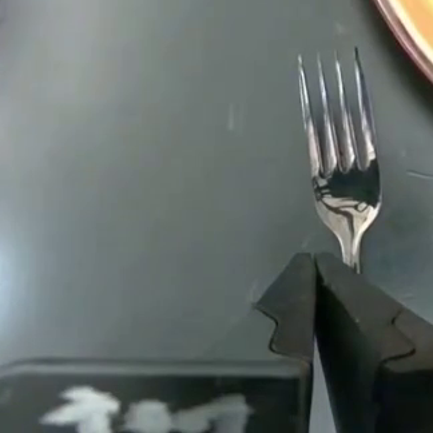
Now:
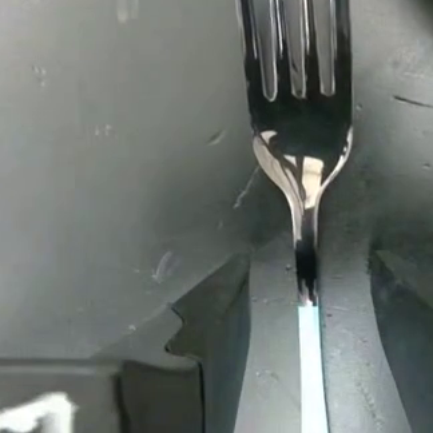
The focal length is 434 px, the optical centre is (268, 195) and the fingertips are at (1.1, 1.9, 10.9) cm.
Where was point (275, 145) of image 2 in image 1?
[331, 202]
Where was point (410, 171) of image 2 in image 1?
[423, 220]
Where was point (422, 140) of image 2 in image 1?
[430, 199]
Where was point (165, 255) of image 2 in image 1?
[256, 281]
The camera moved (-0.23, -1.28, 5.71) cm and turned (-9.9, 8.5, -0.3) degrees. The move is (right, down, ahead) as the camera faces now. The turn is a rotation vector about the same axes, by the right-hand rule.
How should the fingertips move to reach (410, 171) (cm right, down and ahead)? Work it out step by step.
Same point in image 1: (423, 220)
Lens distortion: small
With the camera's turn undone = (423, 220) rotated by (9.9, -8.5, 0.3) degrees = (354, 146)
Shift in x = 354 - 410 = -56 px
Pixels from centre = 354 - 268 = 86 px
Depth = (focal length × move right - pixels from centre × move ahead) / shift = (434 × (-0.23) - 86 × 5.71) / (-56) = (-99.82 - 491.06) / (-56) = -590.88 / (-56) = 10.6 cm
Right of the camera = (x - centre x) × depth / focal length = (410 - 268) × 10.6 / 434 = 3.5 cm
Down from the camera = (y - centre y) × depth / focal length = (171 - 195) × 10.6 / 434 = -0.6 cm
From the fingertips = (right, down, depth) - fingertips = (3.5, -0.6, 10.6) - (1.1, 1.9, 10.9) = (2.4, -2.5, -0.3) cm
Between the fingers? no
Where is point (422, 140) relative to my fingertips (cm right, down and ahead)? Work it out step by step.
Same point in image 1: (430, 199)
Lens distortion: small
With the camera's turn undone = (430, 199) rotated by (9.9, -8.5, 0.3) degrees = (362, 125)
Shift in x = 362 - 422 = -60 px
Pixels from centre = 362 - 268 = 94 px
Depth = (focal length × move right - pixels from centre × move ahead) / shift = (434 × (-0.23) - 94 × 5.71) / (-60) = (-99.82 - 536.74) / (-60) = -636.56 / (-60) = 10.6 cm
Right of the camera = (x - centre x) × depth / focal length = (422 - 268) × 10.6 / 434 = 3.8 cm
Down from the camera = (y - centre y) × depth / focal length = (140 - 195) × 10.6 / 434 = -1.3 cm
From the fingertips = (right, down, depth) - fingertips = (3.8, -1.3, 10.6) - (1.1, 1.9, 10.9) = (2.7, -3.2, -0.3) cm
Between the fingers? no
